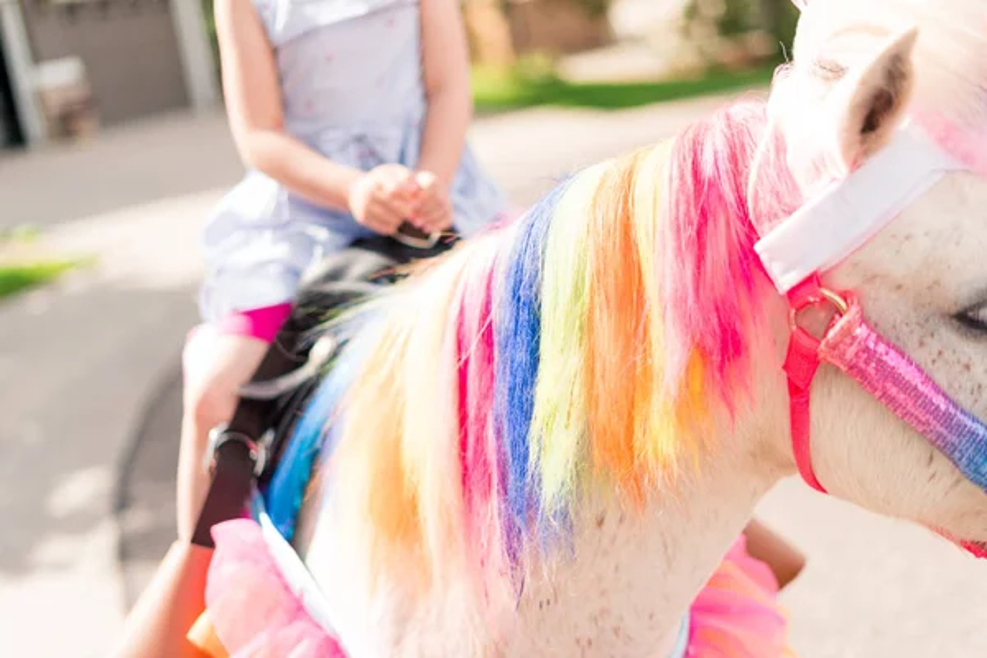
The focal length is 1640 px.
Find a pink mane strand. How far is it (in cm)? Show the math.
Position in the image: (714, 242)
Edge pixels: (727, 107), (727, 407)
Apparent size = 407 - 107 = 300 px
Physical size ≈ 23.0 cm
Distance = focal length × physical size / apparent size = 1640 × 23.0 / 300 = 125.7 cm
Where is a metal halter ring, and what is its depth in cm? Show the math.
Position in the image: (818, 300)
Edge pixels: (788, 315), (844, 298)
Apparent size = √((844 - 788)² + (315 - 298)²) = 59 px
Physical size ≈ 4.4 cm
Distance = focal length × physical size / apparent size = 1640 × 4.4 / 59 = 122.3 cm
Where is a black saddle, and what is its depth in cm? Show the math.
Position in the image: (285, 357)
Edge pixels: (193, 542), (384, 236)
Apparent size = √((384 - 193)² + (542 - 236)²) = 361 px
Physical size ≈ 36.0 cm
Distance = focal length × physical size / apparent size = 1640 × 36.0 / 361 = 163.5 cm
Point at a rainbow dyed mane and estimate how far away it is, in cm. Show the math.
Position in the image: (546, 359)
Edge pixels: (285, 532), (764, 122)
Apparent size = √((764 - 285)² + (532 - 122)²) = 631 px
Physical size ≈ 50.9 cm
Distance = focal length × physical size / apparent size = 1640 × 50.9 / 631 = 132.3 cm
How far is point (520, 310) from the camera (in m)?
1.331
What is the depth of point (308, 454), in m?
1.550
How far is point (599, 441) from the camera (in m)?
1.311
